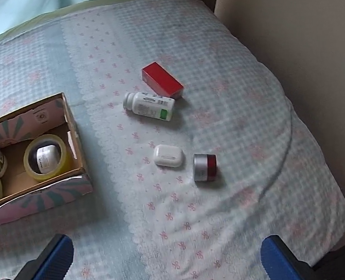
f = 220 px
1. quick q: the bed at (128, 270) under 23 centimeters from the cam? (yes/no)
No.
2. What distance separates the spot at (190, 219) from the camera? Measure in centimeters.
Around 39.1 centimeters.
3. Range to the small silver-lidded jar at (205, 167)? Measure in centimeters.
Around 39.8 centimeters.
4. Estimate, in the real 3D scene, the distance from the small silver-lidded jar at (205, 167) to the red box at (163, 80). Measure in centimeters.
Around 21.9 centimeters.
5. Is the separation between the pill bottle at (151, 105) and the camera under 20 centimeters? (yes/no)
No.
6. Could you work out the distance between the bed at (128, 270) and the earbud case at (169, 156)? Measure in centimeters.
Around 22.9 centimeters.
7. I'm wondering how far the pill bottle at (151, 105) is from the tape roll at (47, 158). Measure in centimeters.
Around 22.5 centimeters.
8. Can you tell how far the red box at (163, 80) is from the camera? Measure in centimeters.
Around 48.7 centimeters.
